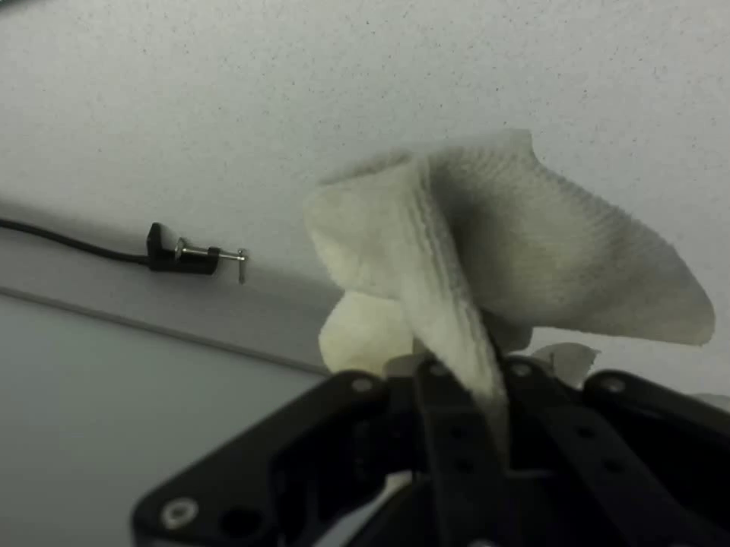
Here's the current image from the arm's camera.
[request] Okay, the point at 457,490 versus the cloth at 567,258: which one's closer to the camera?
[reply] The point at 457,490
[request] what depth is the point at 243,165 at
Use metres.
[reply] Approx. 0.606 m
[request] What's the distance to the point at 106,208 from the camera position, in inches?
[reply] Approx. 25.9 in
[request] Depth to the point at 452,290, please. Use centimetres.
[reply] Approx. 13.3 cm
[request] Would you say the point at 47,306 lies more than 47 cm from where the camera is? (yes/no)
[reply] Yes
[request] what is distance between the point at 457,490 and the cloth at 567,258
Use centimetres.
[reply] Approx. 8.6 cm
